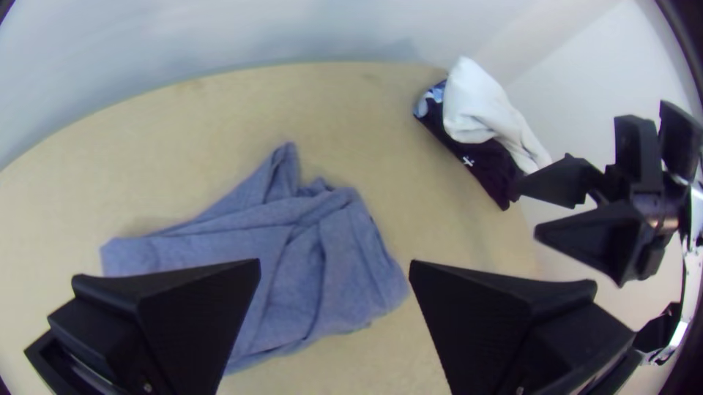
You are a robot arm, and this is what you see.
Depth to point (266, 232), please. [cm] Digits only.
25.4
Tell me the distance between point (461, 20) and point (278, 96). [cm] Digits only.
54.1
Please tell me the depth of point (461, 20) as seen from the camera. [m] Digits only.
0.467
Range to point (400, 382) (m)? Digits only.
0.272
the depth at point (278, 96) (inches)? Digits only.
13.2
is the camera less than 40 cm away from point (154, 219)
Yes
